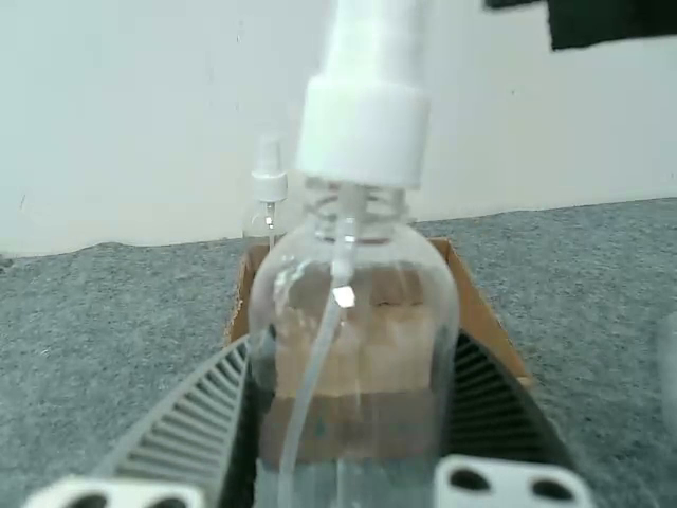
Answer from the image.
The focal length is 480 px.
Determine whether the bottle located at (354, 319) is positioned farther from the camera than pixel (85, 341). Write 1 for yes and 0 for no.
0
Roughly how much farther back than pixel (553, 347) is pixel (54, 74)? Tell me briefly.
It's 10 centimetres deeper.
Depth reading at pixel (628, 106)? Tell me briefly.
60 centimetres from the camera.
Which of the two, pixel (623, 193) or pixel (251, 43), is further from the camera? Tell me briefly.
I'd go with pixel (623, 193).
how far away is pixel (553, 347) from the bottle located at (354, 319)
Tell me briefly.
I get 34 centimetres.
So how far away from us is pixel (68, 219) in this picture? Tell me briefly.
57 centimetres from the camera.
